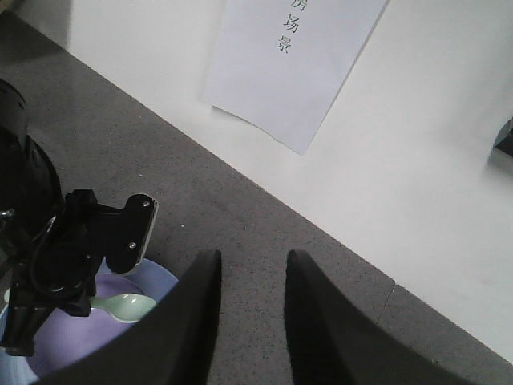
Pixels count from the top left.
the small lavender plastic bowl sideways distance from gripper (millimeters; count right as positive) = -212
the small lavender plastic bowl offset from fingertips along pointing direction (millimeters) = 258
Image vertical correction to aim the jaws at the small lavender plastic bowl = down
